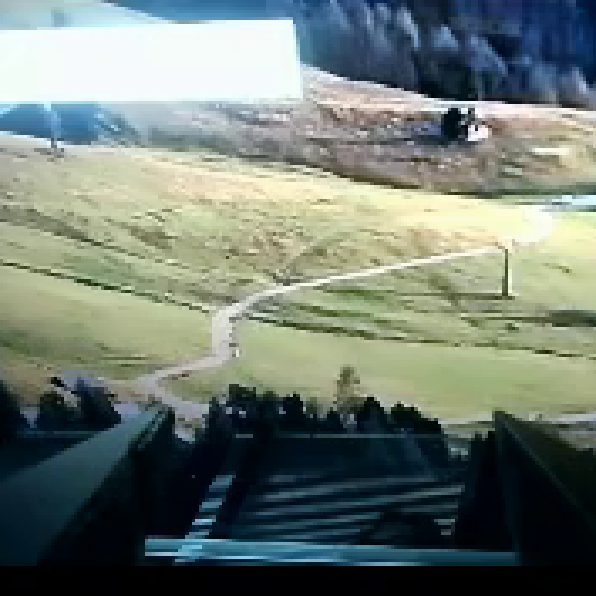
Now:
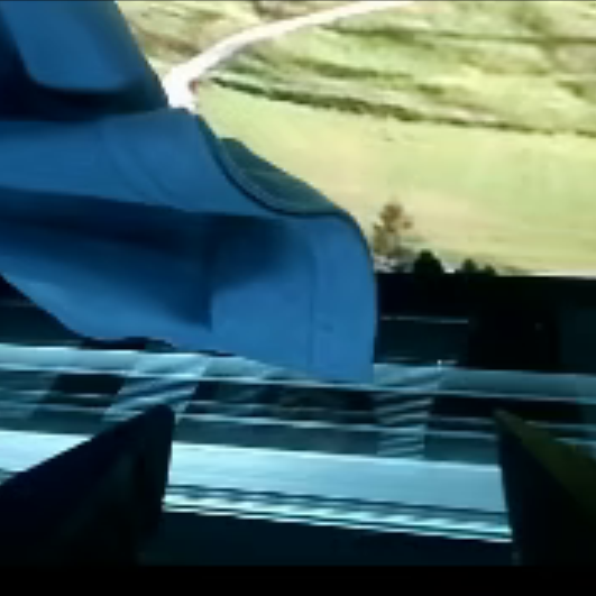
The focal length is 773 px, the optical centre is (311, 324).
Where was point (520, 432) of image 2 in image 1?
on the gripper
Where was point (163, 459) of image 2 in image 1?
on the gripper
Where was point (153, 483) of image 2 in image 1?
on the gripper
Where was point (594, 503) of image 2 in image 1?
on the gripper
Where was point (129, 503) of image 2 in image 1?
on the gripper
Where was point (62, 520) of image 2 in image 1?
on the gripper
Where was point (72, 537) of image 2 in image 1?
on the gripper
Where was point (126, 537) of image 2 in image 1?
on the gripper
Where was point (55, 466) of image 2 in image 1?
on the gripper
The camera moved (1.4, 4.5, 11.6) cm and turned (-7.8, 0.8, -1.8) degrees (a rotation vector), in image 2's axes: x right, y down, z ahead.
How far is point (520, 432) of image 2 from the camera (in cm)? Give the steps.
Same point in image 1: it moves with the camera, so can't triangulate
Estimated depth ≈ 15.4 cm
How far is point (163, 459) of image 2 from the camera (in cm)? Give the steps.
Same point in image 1: it moves with the camera, so can't triangulate
Estimated depth ≈ 16.2 cm
